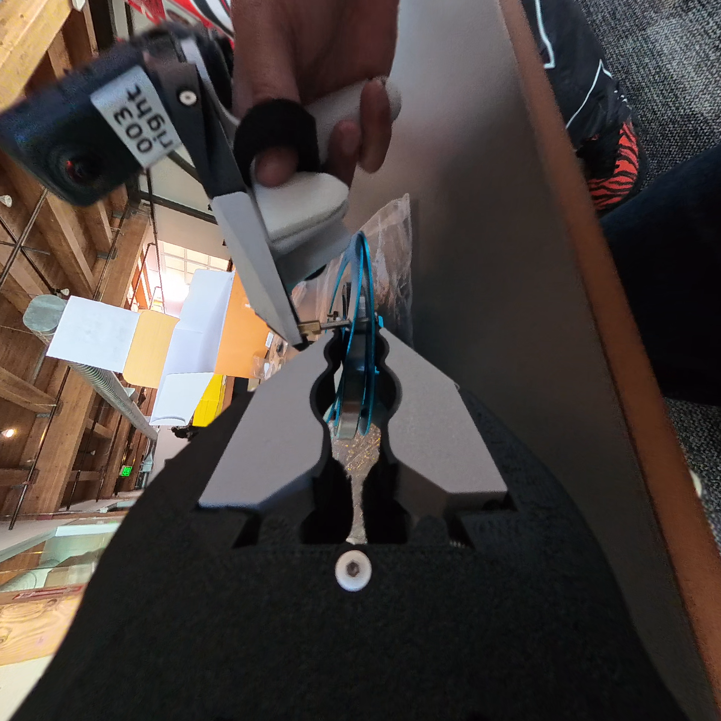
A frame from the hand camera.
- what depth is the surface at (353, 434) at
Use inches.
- It's roughly 5.5 inches from the lens.
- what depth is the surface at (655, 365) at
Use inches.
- It's roughly 9.5 inches from the lens.
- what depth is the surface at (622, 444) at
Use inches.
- It's roughly 3.3 inches from the lens.
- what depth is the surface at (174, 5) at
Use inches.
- It's roughly 22.9 inches from the lens.
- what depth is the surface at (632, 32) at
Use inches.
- It's roughly 32.2 inches from the lens.
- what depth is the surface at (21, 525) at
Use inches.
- It's roughly 175.8 inches from the lens.
